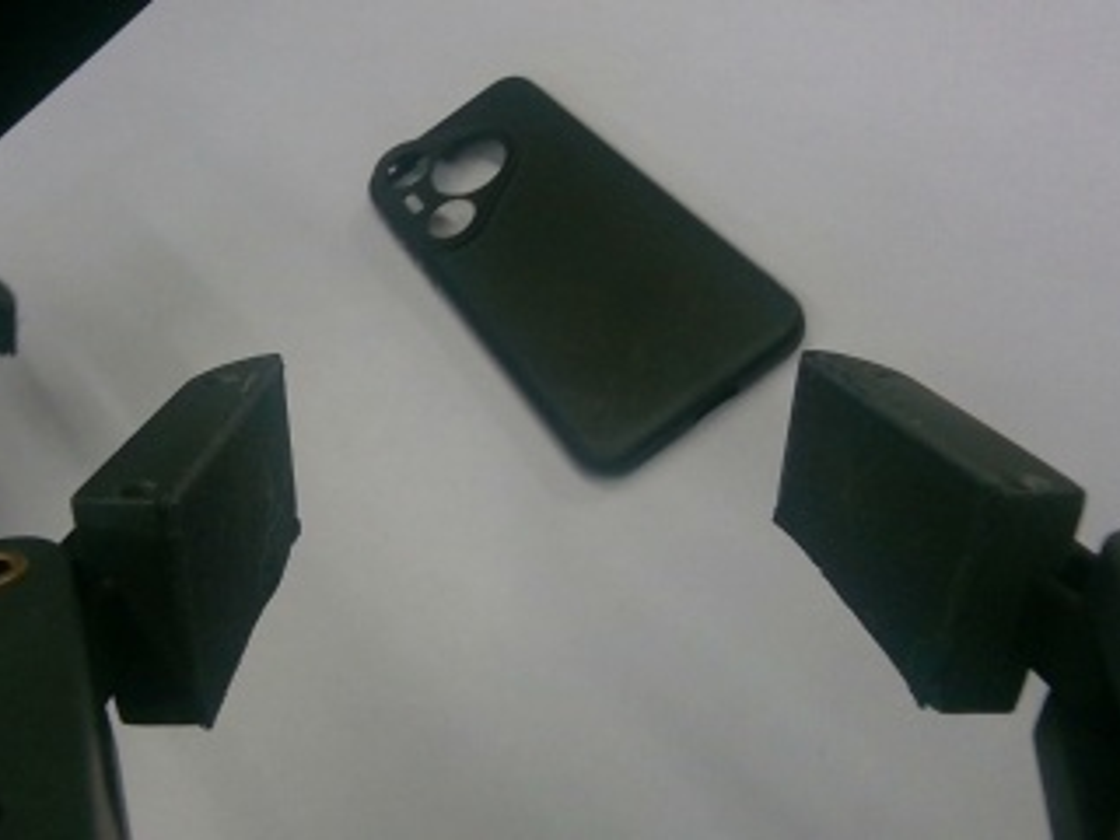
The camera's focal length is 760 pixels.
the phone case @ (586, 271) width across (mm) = 75
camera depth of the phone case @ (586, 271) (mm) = 240
